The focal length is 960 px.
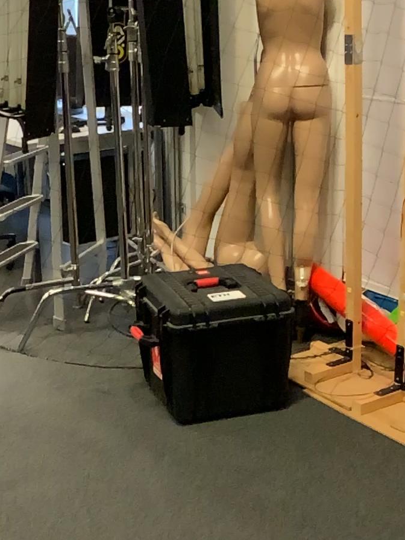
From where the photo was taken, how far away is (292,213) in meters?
3.97

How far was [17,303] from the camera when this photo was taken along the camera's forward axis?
4434 mm

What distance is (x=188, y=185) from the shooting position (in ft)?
15.2

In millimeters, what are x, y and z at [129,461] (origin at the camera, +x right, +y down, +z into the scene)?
(-232, 615, 3079)

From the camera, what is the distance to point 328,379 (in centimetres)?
354

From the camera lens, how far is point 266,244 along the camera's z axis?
4091mm

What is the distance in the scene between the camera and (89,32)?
429 centimetres

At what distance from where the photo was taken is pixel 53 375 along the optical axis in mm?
3728

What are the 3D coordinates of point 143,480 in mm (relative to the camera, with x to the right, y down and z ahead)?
(-182, 648, 2970)

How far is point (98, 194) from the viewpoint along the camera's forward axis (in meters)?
4.68

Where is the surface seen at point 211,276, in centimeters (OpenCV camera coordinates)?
(3, 2, 377)

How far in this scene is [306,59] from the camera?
12.5 feet
